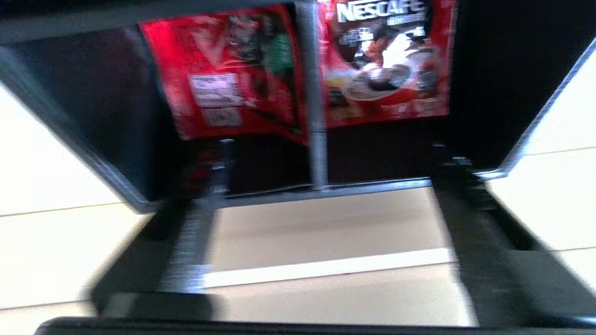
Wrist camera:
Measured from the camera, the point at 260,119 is 15.4 centimetres away.
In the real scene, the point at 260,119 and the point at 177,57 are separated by 4.7 centimetres, point to point.
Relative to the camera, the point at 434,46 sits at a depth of 13.8 centimetres.
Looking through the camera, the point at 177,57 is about 13.6 centimetres away.
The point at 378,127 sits 15.5 centimetres from the camera.
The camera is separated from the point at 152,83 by 13.8 centimetres.
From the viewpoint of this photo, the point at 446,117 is 15.6 centimetres away.
